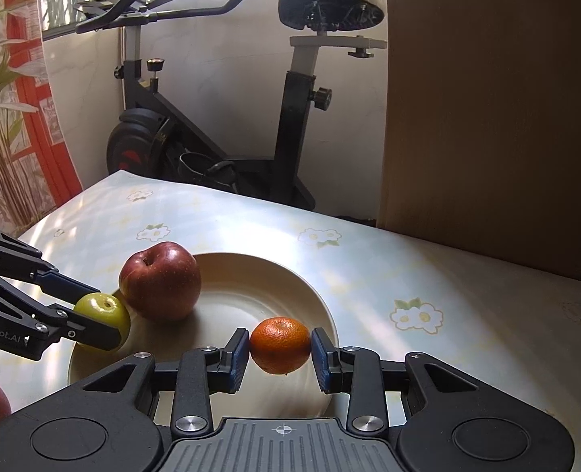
Is the camera more than 2.3 in away from point (322, 354)? (Y/N)
Y

Roughly how far is point (313, 202) from point (185, 373) in the actual scene, in inches?
31.4

Could you figure out which of point (347, 200) and point (286, 190) is farther away?
point (347, 200)

